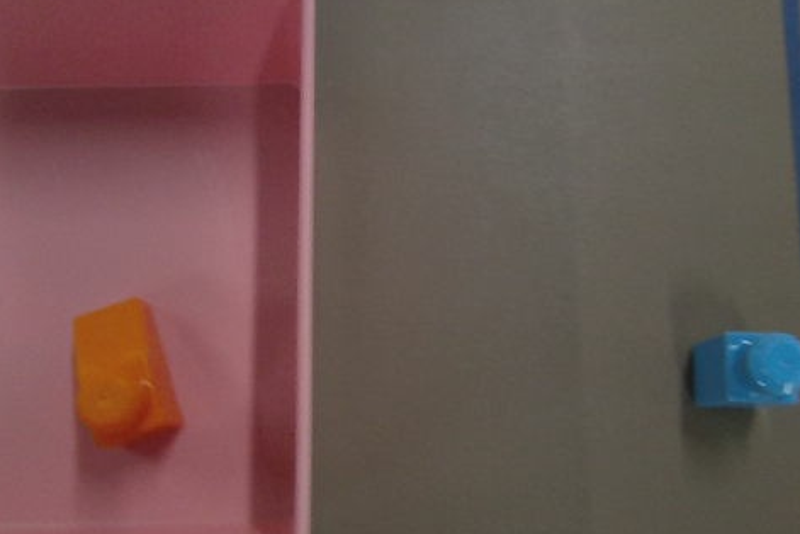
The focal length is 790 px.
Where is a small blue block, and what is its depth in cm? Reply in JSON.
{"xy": [749, 369], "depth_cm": 33.7}
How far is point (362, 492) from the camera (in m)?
0.372
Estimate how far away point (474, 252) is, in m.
0.396
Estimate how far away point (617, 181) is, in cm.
40.6
